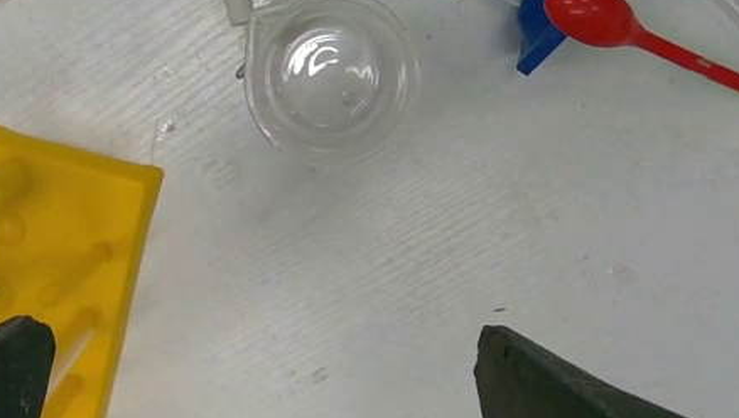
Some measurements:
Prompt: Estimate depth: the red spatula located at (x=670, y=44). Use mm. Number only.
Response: 284

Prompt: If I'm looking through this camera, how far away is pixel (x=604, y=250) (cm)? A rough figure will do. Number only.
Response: 34

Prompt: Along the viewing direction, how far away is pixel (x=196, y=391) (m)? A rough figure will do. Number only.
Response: 0.34

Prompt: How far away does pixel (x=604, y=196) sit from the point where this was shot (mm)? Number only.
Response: 331

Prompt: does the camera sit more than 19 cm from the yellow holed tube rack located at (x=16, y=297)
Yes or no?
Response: yes

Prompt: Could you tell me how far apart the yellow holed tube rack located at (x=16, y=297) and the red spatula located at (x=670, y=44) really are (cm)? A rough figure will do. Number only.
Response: 28

